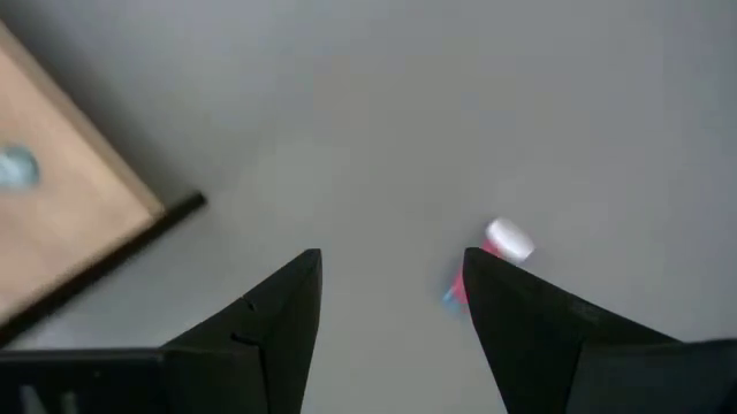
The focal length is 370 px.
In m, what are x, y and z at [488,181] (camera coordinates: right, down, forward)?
(0.072, -0.016, 0.220)

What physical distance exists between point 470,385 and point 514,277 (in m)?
0.244

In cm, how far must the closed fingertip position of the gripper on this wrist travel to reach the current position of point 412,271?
14.9

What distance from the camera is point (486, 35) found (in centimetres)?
19.0

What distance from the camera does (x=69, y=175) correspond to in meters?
0.206

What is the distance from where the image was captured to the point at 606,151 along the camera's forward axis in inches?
7.98

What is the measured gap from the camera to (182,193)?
25.6cm

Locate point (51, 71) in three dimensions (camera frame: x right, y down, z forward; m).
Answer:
(-0.198, -0.085, 0.233)

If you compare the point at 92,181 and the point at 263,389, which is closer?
the point at 263,389

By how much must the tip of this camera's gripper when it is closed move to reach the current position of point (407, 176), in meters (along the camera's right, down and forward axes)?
(0.014, -0.037, 0.119)

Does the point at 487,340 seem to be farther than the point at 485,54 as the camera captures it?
No

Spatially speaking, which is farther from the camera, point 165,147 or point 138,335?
point 138,335

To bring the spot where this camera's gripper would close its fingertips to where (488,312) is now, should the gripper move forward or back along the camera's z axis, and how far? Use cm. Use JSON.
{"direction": "back", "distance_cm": 2.0}

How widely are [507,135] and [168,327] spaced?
0.298 meters

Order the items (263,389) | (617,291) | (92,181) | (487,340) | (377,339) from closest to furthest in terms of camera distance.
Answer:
(263,389) < (487,340) < (92,181) < (617,291) < (377,339)

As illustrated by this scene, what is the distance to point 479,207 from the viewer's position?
228 mm

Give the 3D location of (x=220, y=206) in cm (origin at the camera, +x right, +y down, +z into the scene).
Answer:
(-10.0, -0.1, 25.6)

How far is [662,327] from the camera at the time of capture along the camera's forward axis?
0.788 feet

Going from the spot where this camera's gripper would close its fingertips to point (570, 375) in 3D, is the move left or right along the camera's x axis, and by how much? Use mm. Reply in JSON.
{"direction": "right", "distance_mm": 23}

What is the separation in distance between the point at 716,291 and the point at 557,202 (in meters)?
0.113

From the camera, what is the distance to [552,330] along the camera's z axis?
0.065m

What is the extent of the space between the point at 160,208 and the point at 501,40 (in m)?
0.209

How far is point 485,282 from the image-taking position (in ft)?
0.298

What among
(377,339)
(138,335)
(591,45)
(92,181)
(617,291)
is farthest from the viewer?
(138,335)

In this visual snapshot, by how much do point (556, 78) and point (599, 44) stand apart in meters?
0.024

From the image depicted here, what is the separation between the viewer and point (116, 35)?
21.8 cm

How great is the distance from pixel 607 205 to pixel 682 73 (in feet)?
0.244
